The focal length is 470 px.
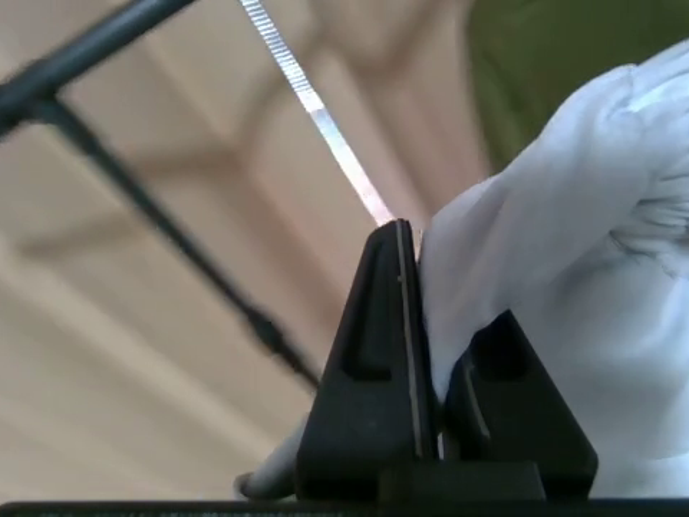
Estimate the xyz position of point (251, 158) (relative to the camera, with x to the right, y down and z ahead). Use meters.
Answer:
(-0.120, -0.131, 0.624)

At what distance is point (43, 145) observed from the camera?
0.60 metres

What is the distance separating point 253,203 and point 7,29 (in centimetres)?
31.3

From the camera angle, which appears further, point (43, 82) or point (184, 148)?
point (184, 148)

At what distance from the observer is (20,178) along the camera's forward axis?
626 millimetres

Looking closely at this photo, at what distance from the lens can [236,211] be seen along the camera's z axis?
0.65 metres

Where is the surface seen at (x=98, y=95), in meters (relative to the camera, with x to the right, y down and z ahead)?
(-0.282, -0.187, 0.557)

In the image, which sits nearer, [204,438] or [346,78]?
[346,78]

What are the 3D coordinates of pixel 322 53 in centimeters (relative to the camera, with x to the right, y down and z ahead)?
(-2.5, -23.6, 54.2)

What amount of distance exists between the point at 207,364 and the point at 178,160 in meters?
0.40

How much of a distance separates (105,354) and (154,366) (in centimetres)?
7.9

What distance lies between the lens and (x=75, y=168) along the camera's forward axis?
624 millimetres

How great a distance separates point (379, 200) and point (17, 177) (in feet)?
1.54

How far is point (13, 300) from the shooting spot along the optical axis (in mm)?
737

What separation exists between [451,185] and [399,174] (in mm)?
84

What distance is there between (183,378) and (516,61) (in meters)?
0.74

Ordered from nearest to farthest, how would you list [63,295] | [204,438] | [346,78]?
[346,78], [63,295], [204,438]

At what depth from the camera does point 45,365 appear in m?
0.81

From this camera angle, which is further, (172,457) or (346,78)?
(172,457)

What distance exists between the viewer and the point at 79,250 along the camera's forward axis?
2.274 feet

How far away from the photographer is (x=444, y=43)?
1.889ft

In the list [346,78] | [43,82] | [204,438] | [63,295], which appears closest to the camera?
[43,82]

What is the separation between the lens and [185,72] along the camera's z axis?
553mm
